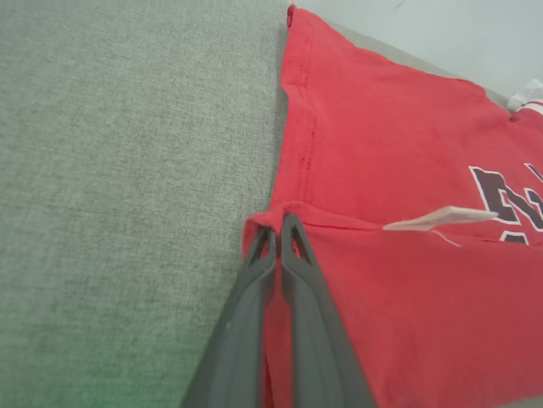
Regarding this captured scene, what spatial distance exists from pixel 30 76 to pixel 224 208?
0.339 ft

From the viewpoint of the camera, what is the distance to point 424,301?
0.402 ft

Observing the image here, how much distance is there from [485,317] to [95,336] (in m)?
0.170

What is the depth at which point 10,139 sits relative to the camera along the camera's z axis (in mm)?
102

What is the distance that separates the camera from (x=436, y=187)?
0.171 meters

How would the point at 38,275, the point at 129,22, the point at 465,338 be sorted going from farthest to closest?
the point at 129,22
the point at 465,338
the point at 38,275

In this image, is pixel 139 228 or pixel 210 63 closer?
pixel 139 228

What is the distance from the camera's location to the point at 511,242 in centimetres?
15.8

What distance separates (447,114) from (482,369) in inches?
7.48

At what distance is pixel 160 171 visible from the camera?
11.5cm

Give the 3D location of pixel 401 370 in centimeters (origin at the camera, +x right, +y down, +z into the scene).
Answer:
(5.2, 6.6, 10.4)

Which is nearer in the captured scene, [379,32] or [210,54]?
[210,54]

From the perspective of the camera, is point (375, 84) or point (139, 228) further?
point (375, 84)

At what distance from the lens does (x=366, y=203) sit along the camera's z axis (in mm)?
144

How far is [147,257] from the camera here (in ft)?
0.322

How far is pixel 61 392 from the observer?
75mm

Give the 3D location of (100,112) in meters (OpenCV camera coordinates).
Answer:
(-0.074, -0.040, 0.120)

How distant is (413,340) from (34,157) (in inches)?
6.58

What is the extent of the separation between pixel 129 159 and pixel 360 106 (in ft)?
0.485

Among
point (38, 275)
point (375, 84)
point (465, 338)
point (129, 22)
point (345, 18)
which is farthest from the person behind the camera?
point (345, 18)

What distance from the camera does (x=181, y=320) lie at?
9.3cm

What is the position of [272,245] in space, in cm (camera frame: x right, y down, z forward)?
(0.1, 1.4, 8.9)

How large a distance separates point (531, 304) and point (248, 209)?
16.6 centimetres
